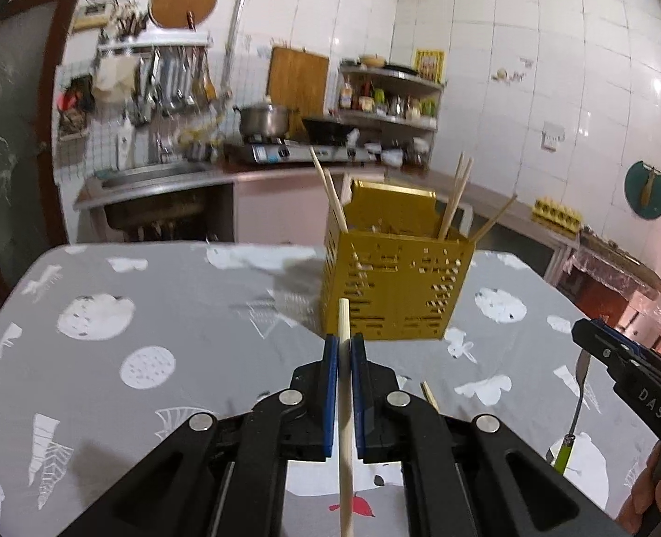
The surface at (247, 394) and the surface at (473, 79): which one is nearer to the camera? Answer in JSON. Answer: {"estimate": "surface at (247, 394)"}
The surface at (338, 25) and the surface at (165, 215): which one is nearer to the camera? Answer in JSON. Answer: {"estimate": "surface at (165, 215)"}
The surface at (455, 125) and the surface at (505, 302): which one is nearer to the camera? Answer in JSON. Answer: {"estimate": "surface at (505, 302)"}
